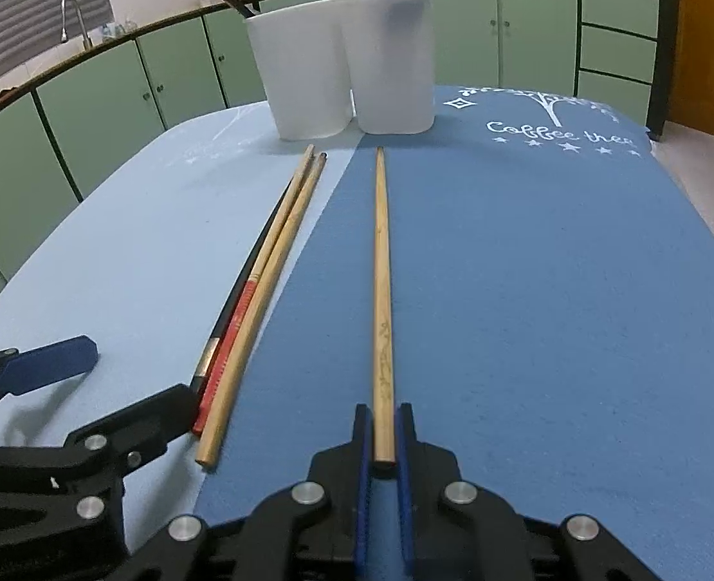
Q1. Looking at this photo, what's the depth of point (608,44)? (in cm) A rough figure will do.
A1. 123

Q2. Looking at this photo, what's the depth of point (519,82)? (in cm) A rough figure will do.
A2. 157

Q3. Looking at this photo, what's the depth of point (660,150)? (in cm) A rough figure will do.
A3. 134

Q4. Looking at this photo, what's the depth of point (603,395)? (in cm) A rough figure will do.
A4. 12

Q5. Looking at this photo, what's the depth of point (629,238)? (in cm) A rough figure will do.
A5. 17

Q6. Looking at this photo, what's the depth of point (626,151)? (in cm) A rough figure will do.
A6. 25

